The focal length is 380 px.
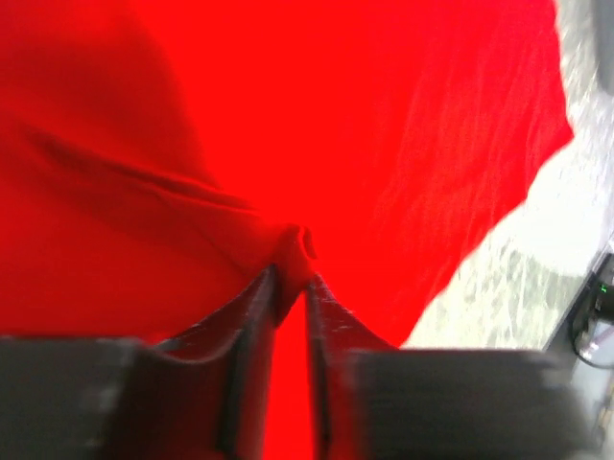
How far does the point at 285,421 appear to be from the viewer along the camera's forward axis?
0.200 meters

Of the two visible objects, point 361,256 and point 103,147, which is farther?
point 361,256

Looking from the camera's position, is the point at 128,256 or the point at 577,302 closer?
the point at 128,256

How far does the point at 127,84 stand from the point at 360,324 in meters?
0.117

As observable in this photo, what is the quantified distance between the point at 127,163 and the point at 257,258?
0.068m

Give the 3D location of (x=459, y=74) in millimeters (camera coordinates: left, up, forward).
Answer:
(-114, 117, 276)

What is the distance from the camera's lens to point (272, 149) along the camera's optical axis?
0.585 ft

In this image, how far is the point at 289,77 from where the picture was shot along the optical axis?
18.0 centimetres

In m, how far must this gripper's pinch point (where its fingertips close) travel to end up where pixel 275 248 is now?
0.034

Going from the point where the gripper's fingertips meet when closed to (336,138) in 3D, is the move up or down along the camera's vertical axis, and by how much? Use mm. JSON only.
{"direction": "up", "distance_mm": 69}

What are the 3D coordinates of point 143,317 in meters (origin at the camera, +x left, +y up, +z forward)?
(0.064, -0.034, 0.147)

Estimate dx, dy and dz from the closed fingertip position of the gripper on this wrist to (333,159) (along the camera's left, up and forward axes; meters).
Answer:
(-0.021, 0.058, 0.058)

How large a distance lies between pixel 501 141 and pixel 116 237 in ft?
1.058

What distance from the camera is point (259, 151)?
0.570 ft

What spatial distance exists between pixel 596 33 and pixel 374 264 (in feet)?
1.465

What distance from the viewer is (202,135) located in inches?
6.08

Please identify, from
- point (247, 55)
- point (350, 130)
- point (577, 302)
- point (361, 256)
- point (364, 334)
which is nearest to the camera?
point (364, 334)

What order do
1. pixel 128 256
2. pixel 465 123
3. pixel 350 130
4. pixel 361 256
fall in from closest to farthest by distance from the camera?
1. pixel 128 256
2. pixel 350 130
3. pixel 361 256
4. pixel 465 123

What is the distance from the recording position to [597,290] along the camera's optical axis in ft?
1.937

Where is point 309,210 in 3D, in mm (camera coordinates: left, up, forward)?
(-2, 12, 201)

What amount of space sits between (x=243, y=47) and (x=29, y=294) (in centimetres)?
12.7

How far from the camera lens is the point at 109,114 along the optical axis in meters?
0.132

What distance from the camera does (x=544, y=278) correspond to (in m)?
0.463

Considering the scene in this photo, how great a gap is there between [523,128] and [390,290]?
227mm

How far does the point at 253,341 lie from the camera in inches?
3.99

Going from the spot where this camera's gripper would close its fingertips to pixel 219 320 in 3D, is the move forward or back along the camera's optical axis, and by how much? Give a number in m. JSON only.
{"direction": "back", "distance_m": 0.058}

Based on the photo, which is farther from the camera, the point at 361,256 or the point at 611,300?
the point at 611,300
